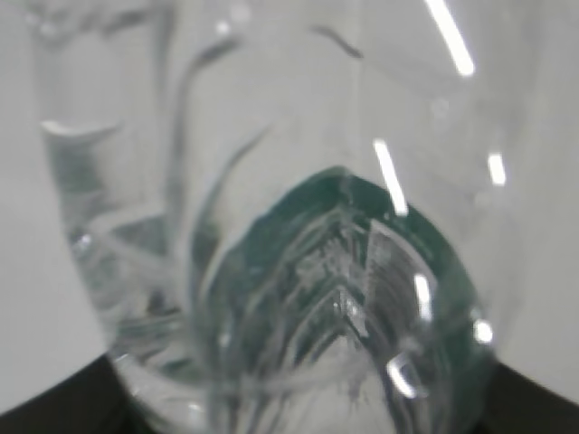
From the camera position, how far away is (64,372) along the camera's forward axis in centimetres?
35.6

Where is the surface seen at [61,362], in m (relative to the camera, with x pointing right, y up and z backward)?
(-0.182, -0.128, -0.355)

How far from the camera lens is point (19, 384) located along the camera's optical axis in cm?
34.9

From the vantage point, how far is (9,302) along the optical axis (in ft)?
1.11

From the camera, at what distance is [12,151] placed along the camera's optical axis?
0.33 metres

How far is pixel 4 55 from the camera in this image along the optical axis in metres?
0.32

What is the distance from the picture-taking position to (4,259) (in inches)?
13.11

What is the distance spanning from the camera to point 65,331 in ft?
1.16

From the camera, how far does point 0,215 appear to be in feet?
1.07

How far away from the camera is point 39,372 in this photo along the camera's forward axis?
0.35 meters
